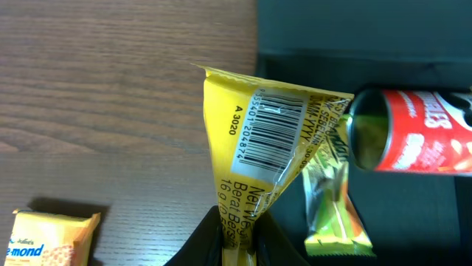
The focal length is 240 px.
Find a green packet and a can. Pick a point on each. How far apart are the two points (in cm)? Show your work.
Green packet: pixel (338, 237), depth ≈ 19.2 cm
Can: pixel (410, 125), depth ≈ 16.3 cm
Gap in the image plane ≈ 9.7 cm
Depth gap = 19.2 - 16.3 = 2.9 cm
Total distance = √(gap in the image plane² + depth gap²) = √(9.7² + 2.9²) = 10.1 cm
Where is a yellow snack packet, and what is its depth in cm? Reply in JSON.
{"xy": [51, 236], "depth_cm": 19.3}
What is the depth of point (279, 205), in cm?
22.1
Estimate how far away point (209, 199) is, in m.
0.224
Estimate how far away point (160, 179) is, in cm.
22.6
